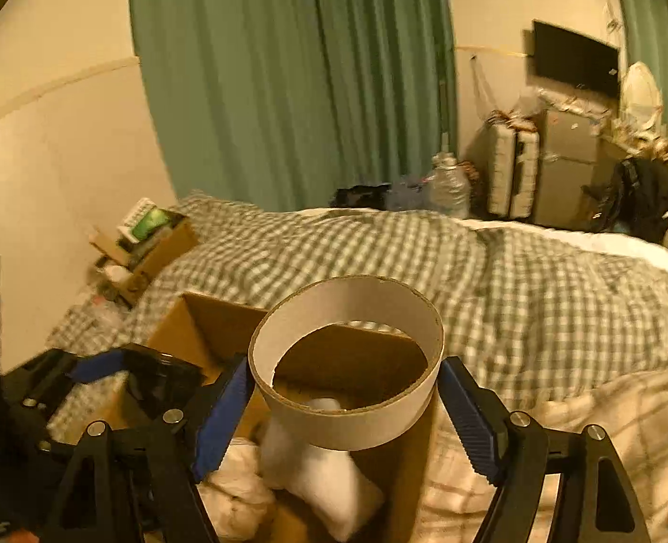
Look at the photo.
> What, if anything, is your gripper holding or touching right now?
My gripper is holding a pale, hollow ring that looks like a cardboard tape core.
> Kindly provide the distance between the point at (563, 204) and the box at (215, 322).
202.6cm
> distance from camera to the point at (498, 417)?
7.0cm
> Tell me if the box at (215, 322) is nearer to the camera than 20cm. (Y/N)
N
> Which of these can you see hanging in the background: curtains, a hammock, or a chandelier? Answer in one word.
Curtains
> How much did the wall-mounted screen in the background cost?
Can't tell from the photo.
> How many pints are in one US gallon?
Eight pints
